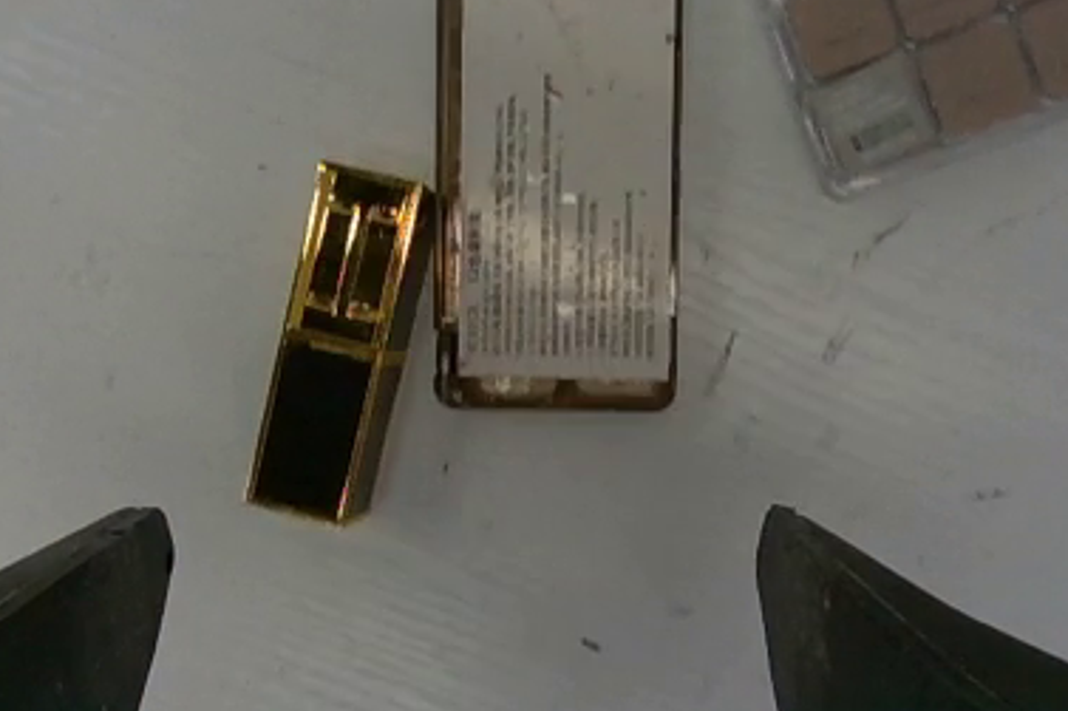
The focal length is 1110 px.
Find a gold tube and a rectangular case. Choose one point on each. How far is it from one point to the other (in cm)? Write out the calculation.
Gold tube: pixel (344, 341), depth ≈ 23.0 cm
Rectangular case: pixel (559, 100), depth ≈ 23.5 cm
Difference in the image plane ≈ 6.8 cm
Depth difference = 23.5 - 23.0 = 0.5 cm
Distance = √(difference in the image plane² + depth difference²) = √(6.8² + 0.5²) = 6.8 cm
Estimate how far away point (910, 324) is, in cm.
23.8
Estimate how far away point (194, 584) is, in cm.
26.0
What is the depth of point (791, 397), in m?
0.24
